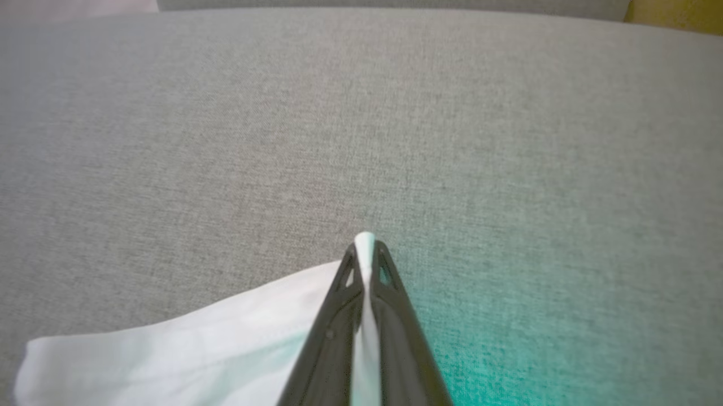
Point (433, 65) has a depth from the camera of 147 mm.
The depth of point (465, 157) is 120 mm.
The Euclidean distance from point (221, 248) to point (556, 149) measures 149 mm.
As the crow flies, point (156, 341) to point (90, 314) is 48 mm.
The segment joining point (598, 213) and point (465, 157) has a length of 54 mm.
Point (221, 248) sits 121 mm from the camera.
The camera sees point (598, 213) at a depth of 102 mm.
